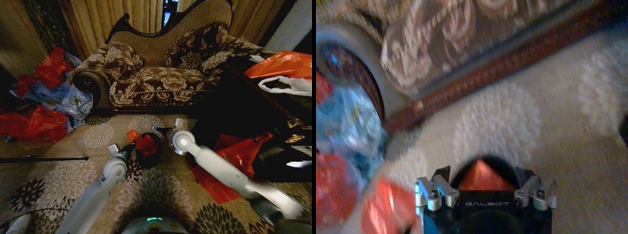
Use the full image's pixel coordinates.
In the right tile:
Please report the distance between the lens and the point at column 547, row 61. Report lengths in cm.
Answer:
83 cm.
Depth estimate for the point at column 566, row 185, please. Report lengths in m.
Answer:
About 0.54 m.
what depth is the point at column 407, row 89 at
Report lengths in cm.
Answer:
I'd estimate 74 cm.
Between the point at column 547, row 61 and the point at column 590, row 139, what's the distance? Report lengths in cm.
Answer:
About 38 cm apart.
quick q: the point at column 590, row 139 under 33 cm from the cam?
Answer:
No.
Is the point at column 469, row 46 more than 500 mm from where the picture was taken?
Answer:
Yes.
